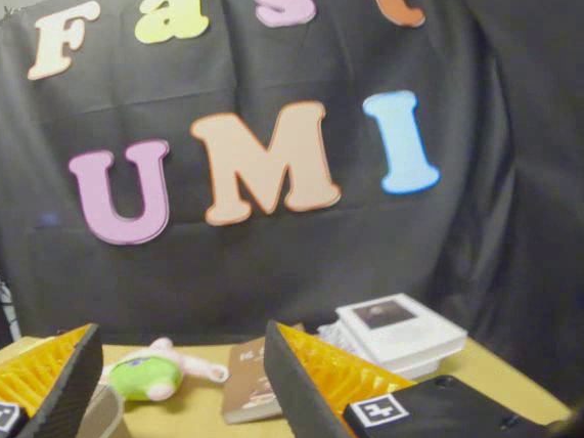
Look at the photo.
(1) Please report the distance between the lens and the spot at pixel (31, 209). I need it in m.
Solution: Its depth is about 0.804 m.
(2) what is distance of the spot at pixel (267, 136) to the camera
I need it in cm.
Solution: Somewhere near 88.8 cm.
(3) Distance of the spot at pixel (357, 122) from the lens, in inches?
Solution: It's about 35.6 in away.
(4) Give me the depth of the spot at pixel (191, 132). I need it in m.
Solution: The camera is 0.869 m from the spot at pixel (191, 132).
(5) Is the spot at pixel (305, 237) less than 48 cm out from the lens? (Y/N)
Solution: N.
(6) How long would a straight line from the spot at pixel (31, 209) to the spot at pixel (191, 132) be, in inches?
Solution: Just about 22.9 in.
